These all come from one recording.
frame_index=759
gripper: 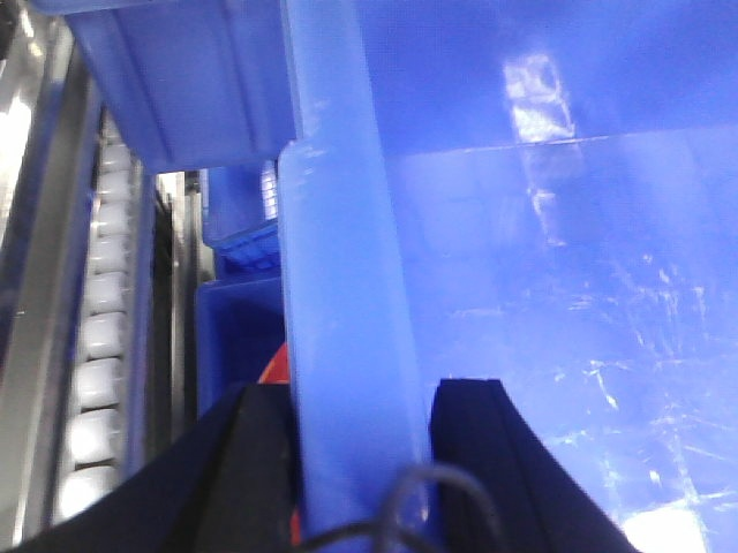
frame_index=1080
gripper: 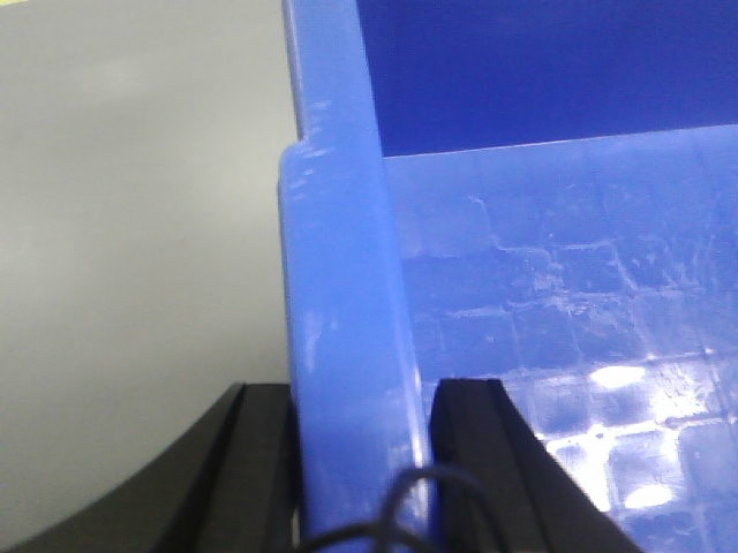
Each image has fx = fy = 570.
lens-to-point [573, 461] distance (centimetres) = 26.0
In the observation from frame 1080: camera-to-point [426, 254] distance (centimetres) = 29.1
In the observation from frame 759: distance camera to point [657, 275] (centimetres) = 29.8
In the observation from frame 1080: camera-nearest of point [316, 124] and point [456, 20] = point [316, 124]
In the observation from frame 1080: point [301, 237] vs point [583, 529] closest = point [583, 529]
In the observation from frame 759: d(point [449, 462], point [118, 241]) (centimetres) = 46.4
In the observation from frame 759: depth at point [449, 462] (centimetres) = 8.8
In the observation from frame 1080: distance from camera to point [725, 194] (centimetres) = 30.9
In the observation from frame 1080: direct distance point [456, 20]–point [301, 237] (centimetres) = 15.6
